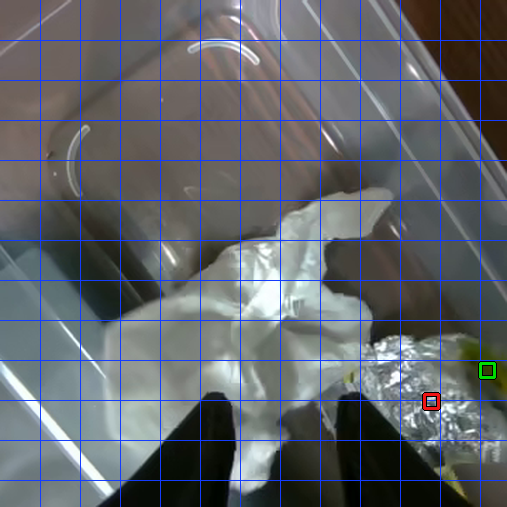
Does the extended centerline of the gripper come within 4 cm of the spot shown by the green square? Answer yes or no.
No.
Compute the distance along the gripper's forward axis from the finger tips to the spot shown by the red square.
7.6 cm.
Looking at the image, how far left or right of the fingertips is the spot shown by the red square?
Right: 6.6 cm.
